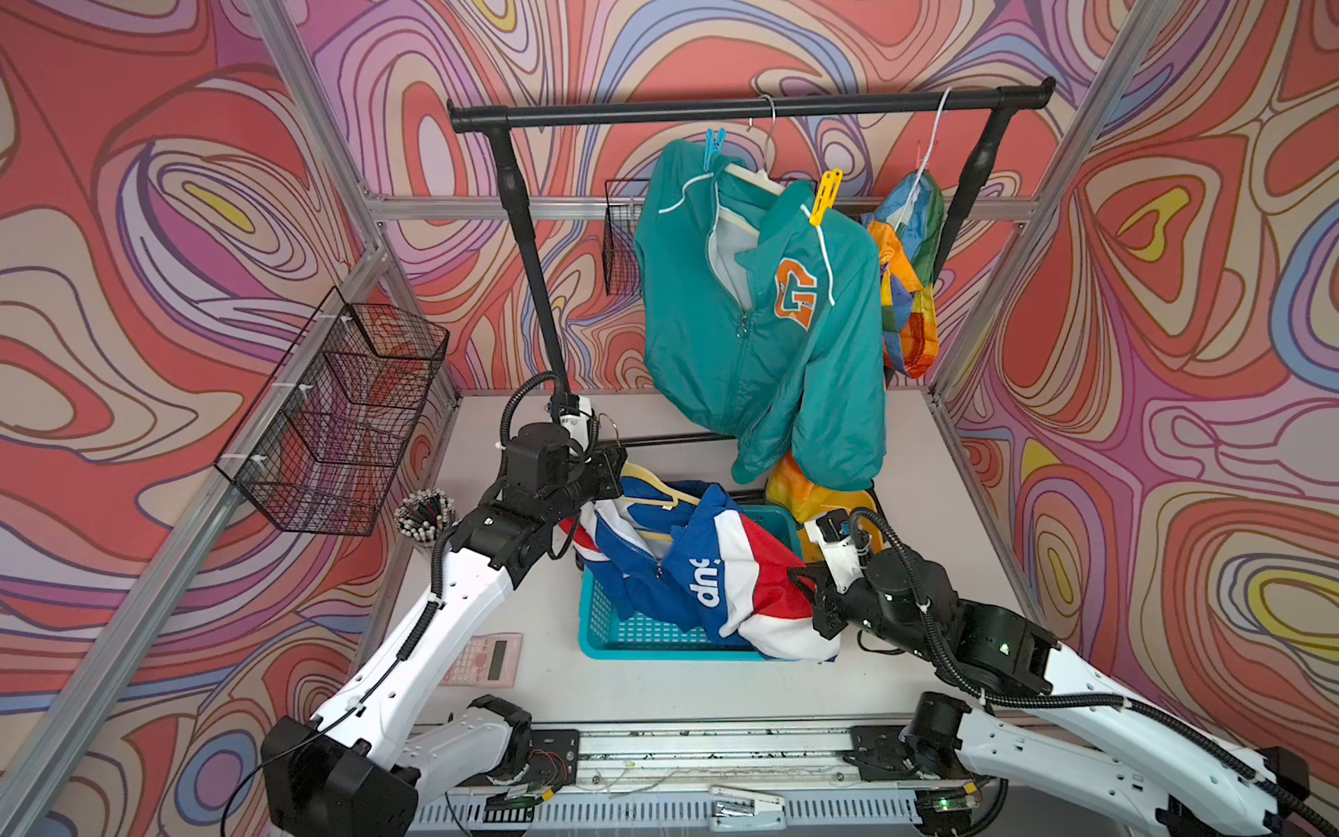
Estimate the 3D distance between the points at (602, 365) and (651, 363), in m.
0.392
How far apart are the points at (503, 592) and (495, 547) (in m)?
0.045
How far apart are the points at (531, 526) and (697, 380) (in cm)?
39.4
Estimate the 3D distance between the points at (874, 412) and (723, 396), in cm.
25.5
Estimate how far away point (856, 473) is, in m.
0.747
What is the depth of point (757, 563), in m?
0.719
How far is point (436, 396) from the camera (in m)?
1.213
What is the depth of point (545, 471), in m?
0.556
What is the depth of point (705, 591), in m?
0.769
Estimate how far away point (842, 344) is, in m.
0.582
